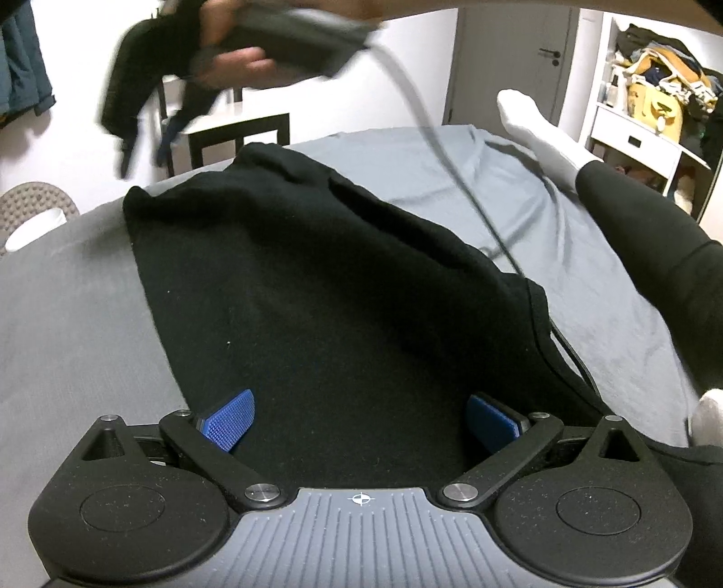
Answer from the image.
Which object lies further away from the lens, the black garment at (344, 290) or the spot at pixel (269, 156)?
Comparing the black garment at (344, 290) with the spot at pixel (269, 156), the object at greater depth is the spot at pixel (269, 156).
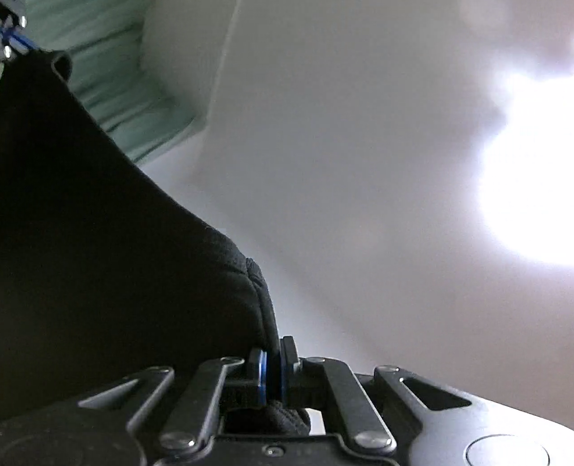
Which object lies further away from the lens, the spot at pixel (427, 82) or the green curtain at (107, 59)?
Comparing the spot at pixel (427, 82) with the green curtain at (107, 59), the object at greater depth is the green curtain at (107, 59).
